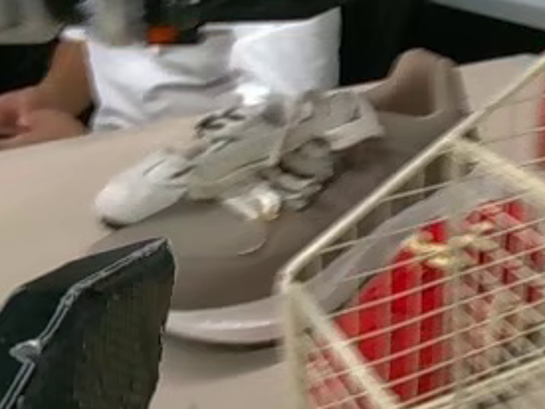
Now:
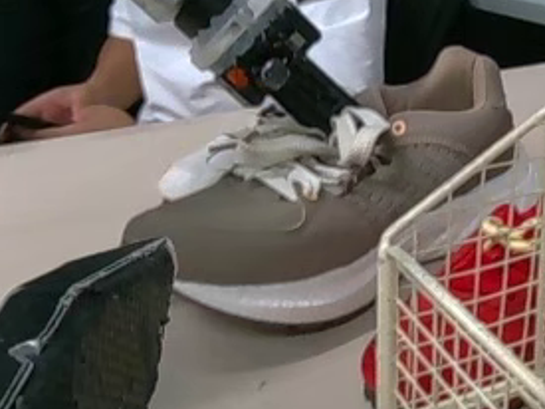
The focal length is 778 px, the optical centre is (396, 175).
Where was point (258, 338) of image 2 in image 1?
[189, 361]
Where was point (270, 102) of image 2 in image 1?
moved
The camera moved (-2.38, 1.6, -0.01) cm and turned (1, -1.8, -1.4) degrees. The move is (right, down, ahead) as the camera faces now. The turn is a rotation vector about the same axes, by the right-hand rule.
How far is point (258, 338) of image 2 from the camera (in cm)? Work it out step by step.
Match in image 1: (189, 361)
Lens distortion: small
With the camera's turn undone = (189, 361) rotated by (-1, 1.8, 1.4) degrees = (210, 369)
Disparity in x = 210 - 258 = -48 px
Pixels from centre = 210 - 396 = -186 px
Depth = (focal length * move right - pixels from centre * move ahead) / disparity = (778 * (-2.38) - (-186) * (-0.01)) / (-48) = (-1851.64 - 1.86) / (-48) = -1853.5 / (-48) = 38.6 cm
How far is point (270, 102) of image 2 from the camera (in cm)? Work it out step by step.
Match in image 1: it moved, so can't triangulate
Estimated depth ≈ 42.6 cm
